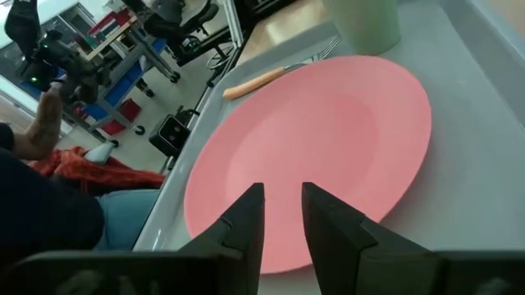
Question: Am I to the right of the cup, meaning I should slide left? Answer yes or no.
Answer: no

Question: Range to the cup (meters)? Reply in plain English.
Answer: 0.274 m from the camera.

